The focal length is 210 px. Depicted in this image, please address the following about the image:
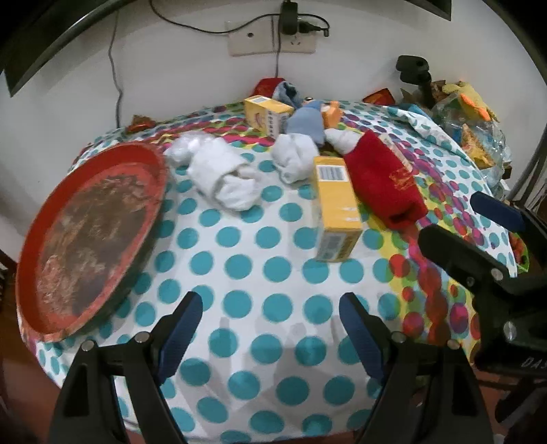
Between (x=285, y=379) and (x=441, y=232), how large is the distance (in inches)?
5.52

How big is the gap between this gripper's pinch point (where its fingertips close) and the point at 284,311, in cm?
4.1

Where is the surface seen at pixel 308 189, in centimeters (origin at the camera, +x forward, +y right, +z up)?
(23.2, 4.4, 5.2)

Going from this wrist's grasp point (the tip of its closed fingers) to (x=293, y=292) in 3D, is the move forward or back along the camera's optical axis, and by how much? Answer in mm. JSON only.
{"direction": "forward", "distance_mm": 38}

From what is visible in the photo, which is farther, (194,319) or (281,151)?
(281,151)

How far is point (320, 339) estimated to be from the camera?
0.145 metres

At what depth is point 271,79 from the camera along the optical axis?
1.051ft

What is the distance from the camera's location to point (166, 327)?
77mm

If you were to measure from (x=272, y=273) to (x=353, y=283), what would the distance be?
0.234 ft

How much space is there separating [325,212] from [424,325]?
140 millimetres

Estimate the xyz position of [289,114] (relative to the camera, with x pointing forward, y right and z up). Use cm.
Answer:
(25.9, 2.8, 16.9)

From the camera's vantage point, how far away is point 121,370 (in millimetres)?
54

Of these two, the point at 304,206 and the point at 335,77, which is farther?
the point at 335,77

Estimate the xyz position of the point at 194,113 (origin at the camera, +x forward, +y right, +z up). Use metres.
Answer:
(0.377, -0.163, 0.263)

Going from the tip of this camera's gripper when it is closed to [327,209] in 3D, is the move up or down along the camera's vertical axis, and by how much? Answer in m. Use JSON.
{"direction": "up", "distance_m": 0.054}

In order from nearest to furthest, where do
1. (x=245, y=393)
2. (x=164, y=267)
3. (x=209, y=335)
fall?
(x=245, y=393)
(x=209, y=335)
(x=164, y=267)

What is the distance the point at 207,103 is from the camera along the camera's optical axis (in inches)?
14.75

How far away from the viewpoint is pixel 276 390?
0.409 feet

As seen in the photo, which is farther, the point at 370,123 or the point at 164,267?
the point at 370,123

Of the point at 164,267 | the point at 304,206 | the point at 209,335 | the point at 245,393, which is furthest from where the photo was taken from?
the point at 304,206

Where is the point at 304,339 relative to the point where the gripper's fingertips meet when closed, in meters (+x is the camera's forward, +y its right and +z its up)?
(0.015, 0.027, -0.045)

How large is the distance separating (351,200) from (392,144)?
14.1 cm

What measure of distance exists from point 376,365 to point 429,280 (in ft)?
0.510

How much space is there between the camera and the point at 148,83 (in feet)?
0.977

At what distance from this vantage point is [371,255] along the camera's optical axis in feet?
0.600

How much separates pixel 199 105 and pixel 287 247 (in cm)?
38.5

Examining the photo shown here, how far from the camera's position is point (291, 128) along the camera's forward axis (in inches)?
9.97
